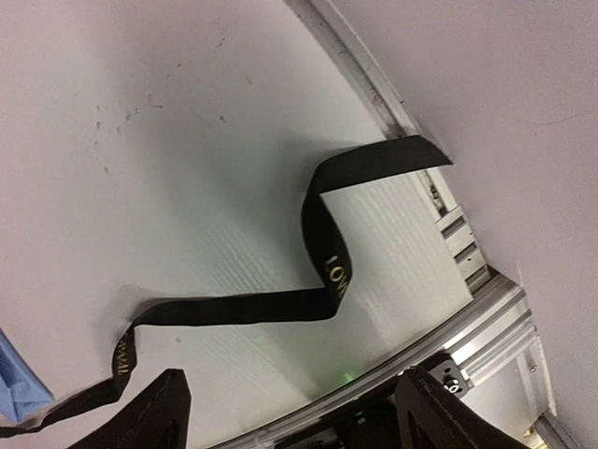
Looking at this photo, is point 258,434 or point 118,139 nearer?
point 118,139

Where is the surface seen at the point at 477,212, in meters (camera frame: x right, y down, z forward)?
(0.139, -0.009, 0.213)

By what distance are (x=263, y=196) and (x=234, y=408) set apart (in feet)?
0.683

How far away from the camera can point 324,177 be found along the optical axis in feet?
0.699

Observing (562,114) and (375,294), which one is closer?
(562,114)

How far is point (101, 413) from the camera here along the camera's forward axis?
0.279 m

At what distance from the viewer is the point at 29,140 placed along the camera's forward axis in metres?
0.195

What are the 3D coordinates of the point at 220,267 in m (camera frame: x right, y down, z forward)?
(-0.052, 0.031, 0.232)

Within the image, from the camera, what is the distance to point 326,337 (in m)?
0.254

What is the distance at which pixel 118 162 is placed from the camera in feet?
0.674

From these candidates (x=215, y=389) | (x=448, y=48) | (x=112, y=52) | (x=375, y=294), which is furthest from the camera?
(x=215, y=389)

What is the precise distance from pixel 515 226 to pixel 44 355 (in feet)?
1.449

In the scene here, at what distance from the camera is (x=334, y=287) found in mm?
212

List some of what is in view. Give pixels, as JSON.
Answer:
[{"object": "blue paper", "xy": [14, 387]}]

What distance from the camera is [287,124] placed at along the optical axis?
0.671ft

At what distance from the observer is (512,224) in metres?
0.179

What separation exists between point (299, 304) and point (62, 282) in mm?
208

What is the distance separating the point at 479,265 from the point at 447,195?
0.244 ft
